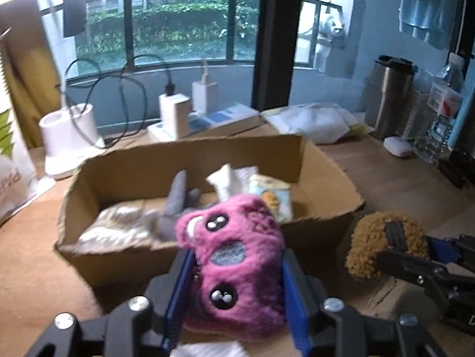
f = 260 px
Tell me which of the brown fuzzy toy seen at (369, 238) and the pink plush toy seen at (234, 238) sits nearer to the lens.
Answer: The pink plush toy.
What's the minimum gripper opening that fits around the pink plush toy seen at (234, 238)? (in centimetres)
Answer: I'd say 3.8 centimetres.
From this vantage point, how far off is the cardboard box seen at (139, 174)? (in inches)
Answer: 10.7 inches.
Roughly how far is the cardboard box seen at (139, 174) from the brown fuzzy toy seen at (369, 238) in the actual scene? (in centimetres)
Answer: My estimate is 23.5 centimetres.
